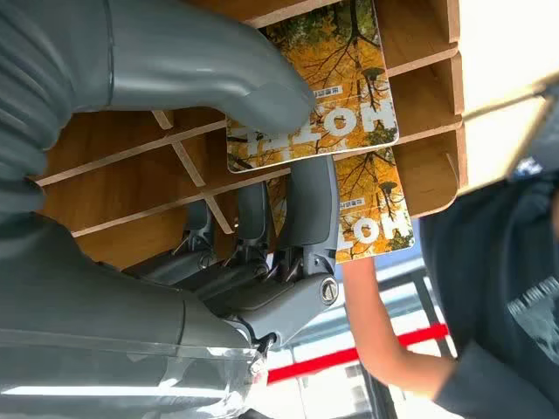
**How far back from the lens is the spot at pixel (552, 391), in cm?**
About 54.4 cm.

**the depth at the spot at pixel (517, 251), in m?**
About 0.647 m.

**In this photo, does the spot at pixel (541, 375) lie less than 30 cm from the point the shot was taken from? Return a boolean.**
False

